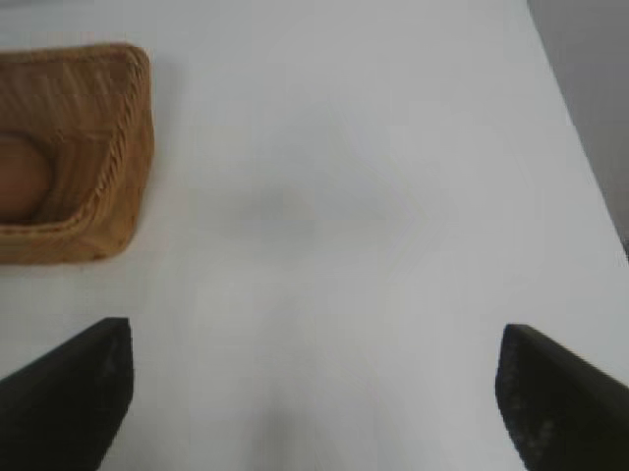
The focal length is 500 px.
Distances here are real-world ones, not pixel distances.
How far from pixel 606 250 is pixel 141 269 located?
0.364 meters

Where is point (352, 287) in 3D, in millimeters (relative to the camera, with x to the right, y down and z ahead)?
(26, 48, 385)

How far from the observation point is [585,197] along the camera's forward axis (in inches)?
16.63

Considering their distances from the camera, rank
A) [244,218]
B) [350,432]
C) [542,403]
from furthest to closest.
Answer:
[244,218] > [350,432] > [542,403]

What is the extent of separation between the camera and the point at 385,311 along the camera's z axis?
0.371 meters

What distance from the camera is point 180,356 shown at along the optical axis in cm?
35.9

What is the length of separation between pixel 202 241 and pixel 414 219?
17.6 cm

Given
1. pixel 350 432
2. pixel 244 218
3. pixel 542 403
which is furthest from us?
pixel 244 218

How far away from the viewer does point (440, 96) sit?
506 millimetres

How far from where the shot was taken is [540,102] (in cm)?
49.5

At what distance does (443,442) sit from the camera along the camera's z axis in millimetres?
317

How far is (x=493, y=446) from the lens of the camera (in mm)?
313

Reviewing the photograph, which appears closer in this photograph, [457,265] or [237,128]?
[457,265]

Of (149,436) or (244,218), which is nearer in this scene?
(149,436)

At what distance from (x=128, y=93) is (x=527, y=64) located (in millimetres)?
397

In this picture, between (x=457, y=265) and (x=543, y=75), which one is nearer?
(x=457, y=265)

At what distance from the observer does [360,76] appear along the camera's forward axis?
0.530 metres

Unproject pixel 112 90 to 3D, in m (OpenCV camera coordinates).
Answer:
(-0.176, -0.115, 0.437)

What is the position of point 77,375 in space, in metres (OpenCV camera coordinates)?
(-0.045, 0.028, 0.094)

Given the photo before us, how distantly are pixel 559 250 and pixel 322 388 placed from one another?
8.33 inches

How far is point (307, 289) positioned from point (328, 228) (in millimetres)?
59

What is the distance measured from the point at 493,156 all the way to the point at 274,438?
0.301m

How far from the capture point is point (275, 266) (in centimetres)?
39.9
